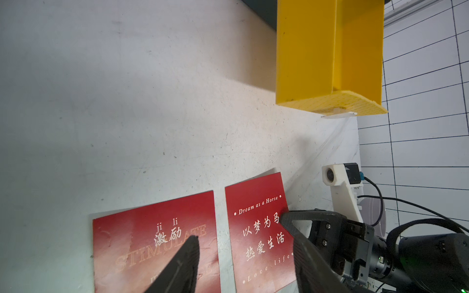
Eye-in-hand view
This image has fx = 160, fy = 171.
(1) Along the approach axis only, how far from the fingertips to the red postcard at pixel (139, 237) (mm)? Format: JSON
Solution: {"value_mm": 23}
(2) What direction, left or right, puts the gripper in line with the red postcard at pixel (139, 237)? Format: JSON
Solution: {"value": "left"}
